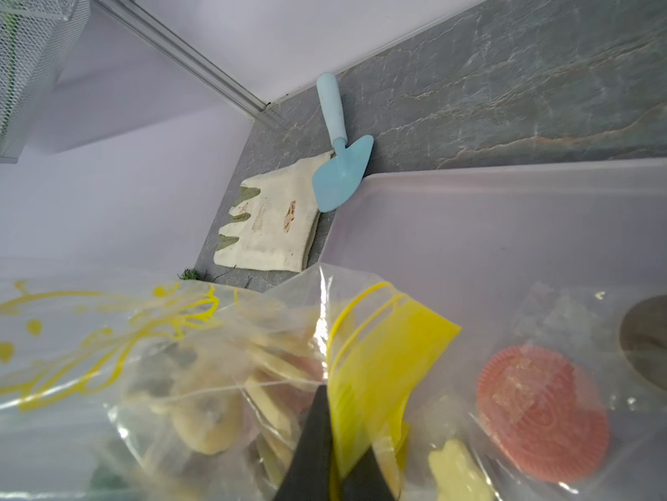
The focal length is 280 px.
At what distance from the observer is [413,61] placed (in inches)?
10.23

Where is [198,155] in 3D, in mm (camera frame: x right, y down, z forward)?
(-285, -187, 581)

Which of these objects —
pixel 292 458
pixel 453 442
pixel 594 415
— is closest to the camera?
pixel 292 458

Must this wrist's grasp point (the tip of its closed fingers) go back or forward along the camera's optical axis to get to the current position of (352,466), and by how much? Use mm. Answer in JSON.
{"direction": "back", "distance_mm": 33}

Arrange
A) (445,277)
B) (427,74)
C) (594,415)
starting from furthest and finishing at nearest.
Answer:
(427,74) → (445,277) → (594,415)

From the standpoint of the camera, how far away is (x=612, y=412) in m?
0.101

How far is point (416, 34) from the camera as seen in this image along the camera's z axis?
0.271 metres

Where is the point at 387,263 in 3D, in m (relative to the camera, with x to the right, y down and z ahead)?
(0.038, 0.008, 0.200)

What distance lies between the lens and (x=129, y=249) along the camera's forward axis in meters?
0.544

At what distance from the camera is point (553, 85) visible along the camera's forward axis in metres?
0.160

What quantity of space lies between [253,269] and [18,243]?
16.94 inches

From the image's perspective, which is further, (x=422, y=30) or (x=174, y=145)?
(x=174, y=145)

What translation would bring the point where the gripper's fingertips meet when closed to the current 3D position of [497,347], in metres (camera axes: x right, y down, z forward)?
(0.078, -0.006, 0.038)

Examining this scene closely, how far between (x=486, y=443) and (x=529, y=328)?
0.050m

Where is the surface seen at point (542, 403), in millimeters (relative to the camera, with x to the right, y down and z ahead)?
(83, 56, 113)

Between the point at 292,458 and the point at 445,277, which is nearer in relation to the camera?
the point at 292,458

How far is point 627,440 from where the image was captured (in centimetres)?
9.7

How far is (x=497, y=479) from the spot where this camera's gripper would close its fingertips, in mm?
82

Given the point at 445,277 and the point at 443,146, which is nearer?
the point at 445,277

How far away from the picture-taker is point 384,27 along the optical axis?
1.000 feet

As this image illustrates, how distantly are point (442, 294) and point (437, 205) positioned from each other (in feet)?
0.184

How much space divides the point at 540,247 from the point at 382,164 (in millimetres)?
141

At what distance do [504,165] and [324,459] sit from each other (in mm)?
170

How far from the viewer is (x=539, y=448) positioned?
110 mm

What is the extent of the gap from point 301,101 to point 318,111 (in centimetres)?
7.4

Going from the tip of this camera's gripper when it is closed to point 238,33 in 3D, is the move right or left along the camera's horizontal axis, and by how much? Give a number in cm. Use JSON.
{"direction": "left", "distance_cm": 14.8}

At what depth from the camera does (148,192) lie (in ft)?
1.791
